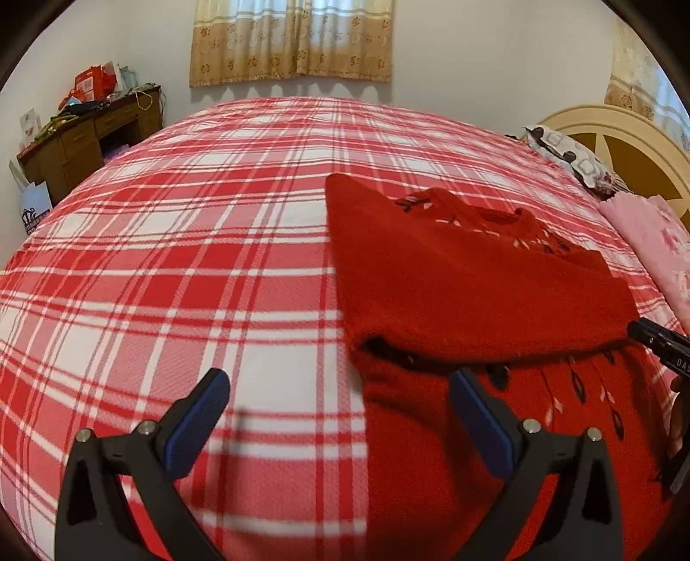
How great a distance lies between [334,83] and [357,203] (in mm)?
1950

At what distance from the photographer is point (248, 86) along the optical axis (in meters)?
1.434

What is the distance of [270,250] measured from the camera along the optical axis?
20.7 cm

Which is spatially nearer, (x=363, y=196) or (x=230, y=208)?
(x=363, y=196)

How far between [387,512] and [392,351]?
81 millimetres

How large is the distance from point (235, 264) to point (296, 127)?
1.464 feet

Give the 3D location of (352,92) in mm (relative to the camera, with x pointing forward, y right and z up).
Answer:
(1525, 116, 1492)

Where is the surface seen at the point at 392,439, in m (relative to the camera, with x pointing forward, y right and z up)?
(0.111, 0.027, -0.070)

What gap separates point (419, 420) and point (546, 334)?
11.8 centimetres

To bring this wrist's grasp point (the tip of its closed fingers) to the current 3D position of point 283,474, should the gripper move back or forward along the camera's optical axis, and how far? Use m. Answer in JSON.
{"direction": "back", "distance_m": 0.027}

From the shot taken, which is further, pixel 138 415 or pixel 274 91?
pixel 274 91

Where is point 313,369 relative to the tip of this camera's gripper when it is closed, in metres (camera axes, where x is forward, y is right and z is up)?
(0.013, -0.013, -0.007)

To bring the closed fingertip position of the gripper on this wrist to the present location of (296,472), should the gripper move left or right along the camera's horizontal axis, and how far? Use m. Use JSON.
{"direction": "left", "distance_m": 0.019}

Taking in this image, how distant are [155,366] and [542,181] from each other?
803 mm

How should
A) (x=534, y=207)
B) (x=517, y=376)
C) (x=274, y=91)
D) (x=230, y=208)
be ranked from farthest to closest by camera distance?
1. (x=274, y=91)
2. (x=534, y=207)
3. (x=230, y=208)
4. (x=517, y=376)

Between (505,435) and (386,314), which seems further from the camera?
(386,314)

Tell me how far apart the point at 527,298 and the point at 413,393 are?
0.434 ft

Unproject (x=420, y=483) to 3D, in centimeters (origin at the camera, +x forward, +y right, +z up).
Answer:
(9.6, 3.9, -8.9)

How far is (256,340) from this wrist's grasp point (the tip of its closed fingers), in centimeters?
5.4

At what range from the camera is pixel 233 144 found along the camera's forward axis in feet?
1.280

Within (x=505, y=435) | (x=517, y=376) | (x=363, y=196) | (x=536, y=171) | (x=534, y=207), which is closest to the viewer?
(x=505, y=435)

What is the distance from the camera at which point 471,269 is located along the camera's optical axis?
0.179 meters

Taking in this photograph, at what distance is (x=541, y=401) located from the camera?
12.1cm

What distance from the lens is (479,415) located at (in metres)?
0.078

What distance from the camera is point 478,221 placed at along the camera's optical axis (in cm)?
24.5

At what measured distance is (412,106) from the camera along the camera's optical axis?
1.582 meters

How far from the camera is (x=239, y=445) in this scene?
0.110m
